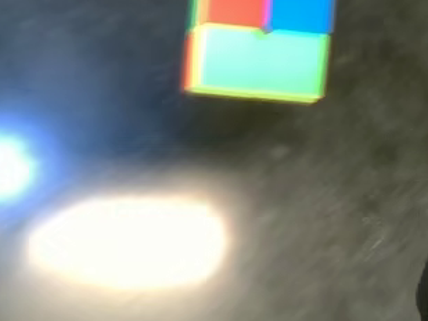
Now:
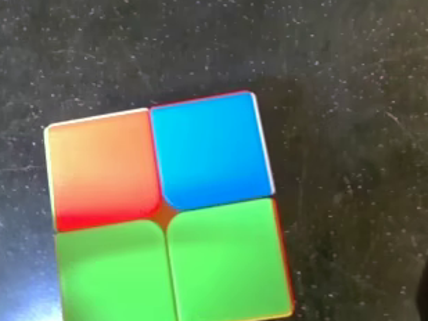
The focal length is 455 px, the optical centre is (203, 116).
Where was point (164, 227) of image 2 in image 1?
[265, 34]
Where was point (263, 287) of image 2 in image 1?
[306, 80]
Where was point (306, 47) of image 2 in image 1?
out of view
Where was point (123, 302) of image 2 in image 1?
[232, 70]
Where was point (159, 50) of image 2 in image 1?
out of view
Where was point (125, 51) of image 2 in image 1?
out of view
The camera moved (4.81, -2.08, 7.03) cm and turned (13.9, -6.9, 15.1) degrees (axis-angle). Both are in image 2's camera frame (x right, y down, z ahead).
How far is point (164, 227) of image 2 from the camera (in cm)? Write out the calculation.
In image 1: (265, 34)
Lens distortion: small
Corrected for the turn = (265, 34) rotated by (-13.9, 6.9, -15.1) degrees = (311, 123)
Shift in x = 311 − 164 = 147 px
Pixels from centre = 311 − 203 = 108 px
Depth = (focal length × move right − pixels from centre × move ahead) / shift = (455 × 4.81 − 108 × 7.03) / 147 = (2188.55 − 759.24) / 147 = 1429.31 / 147 = 9.7 cm
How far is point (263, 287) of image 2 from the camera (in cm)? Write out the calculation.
In image 1: (306, 80)
Lens distortion: small
Corrected for the turn = (306, 80) rotated by (-13.9, 6.9, -15.1) degrees = (367, 156)
Shift in y = 156 − 287 = -131 px
Pixels from centre = 156 − 116 = 40 px
Depth = (focal length × move down − pixels from centre × move ahead) / shift = (455 × (-2.08) − 40 × 7.03) / (-131) = (-946.4 − 281.2) / (-131) = -1227.6 / (-131) = 9.4 cm
